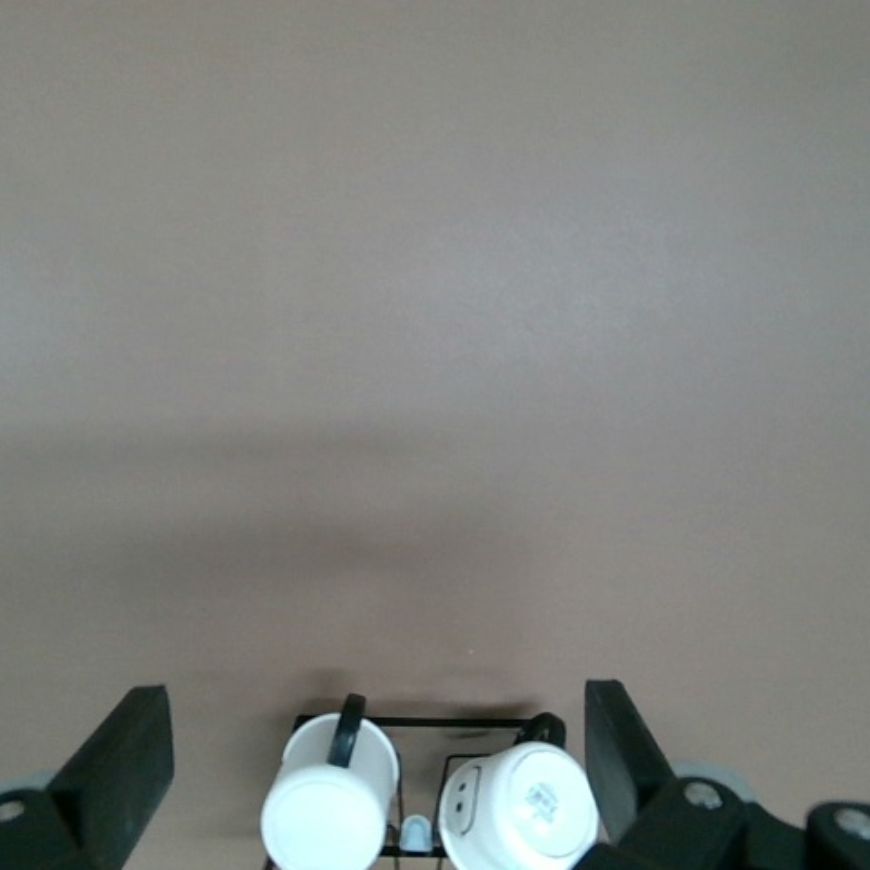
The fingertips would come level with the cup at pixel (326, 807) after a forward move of 29.3 cm.
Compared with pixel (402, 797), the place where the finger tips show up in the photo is higher.
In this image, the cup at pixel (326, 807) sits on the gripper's left.
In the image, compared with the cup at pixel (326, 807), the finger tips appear higher.
